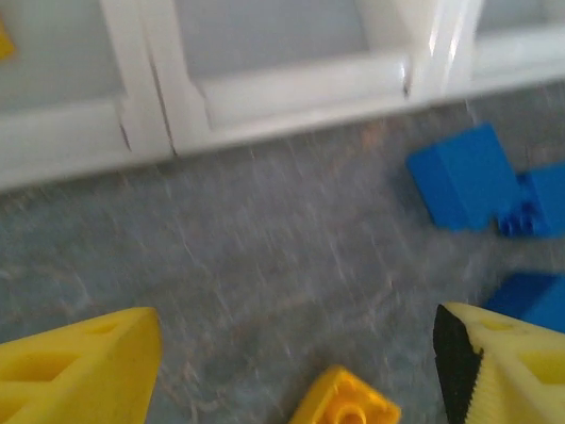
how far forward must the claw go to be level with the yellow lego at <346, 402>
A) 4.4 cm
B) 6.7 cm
A) 4.4 cm
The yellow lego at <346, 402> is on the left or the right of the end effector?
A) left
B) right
B) right
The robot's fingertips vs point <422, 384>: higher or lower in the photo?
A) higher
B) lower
A) higher
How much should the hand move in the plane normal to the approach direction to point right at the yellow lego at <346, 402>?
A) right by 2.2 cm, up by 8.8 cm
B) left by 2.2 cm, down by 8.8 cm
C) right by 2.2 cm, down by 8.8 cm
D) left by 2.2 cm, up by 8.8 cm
C) right by 2.2 cm, down by 8.8 cm
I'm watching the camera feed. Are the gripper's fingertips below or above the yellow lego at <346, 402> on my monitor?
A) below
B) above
B) above
